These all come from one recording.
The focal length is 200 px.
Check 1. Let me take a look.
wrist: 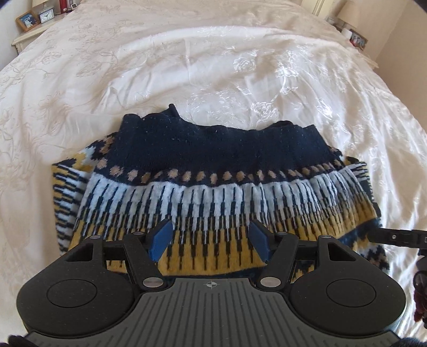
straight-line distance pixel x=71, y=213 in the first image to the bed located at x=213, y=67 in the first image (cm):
34
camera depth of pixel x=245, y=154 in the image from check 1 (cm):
24
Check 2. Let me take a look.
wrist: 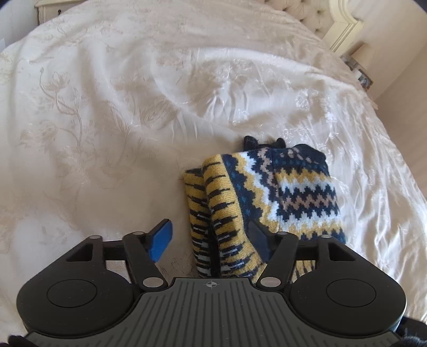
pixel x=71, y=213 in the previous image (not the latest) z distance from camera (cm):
16
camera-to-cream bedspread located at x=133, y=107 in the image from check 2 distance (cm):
25
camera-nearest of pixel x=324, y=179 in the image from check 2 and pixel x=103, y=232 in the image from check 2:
pixel x=103, y=232 in the image from check 2
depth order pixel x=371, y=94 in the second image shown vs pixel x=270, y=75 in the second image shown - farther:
pixel x=371, y=94 in the second image shown
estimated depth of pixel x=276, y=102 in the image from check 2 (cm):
39
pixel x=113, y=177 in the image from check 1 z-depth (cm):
19
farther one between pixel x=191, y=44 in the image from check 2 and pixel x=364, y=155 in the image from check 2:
pixel x=364, y=155 in the image from check 2
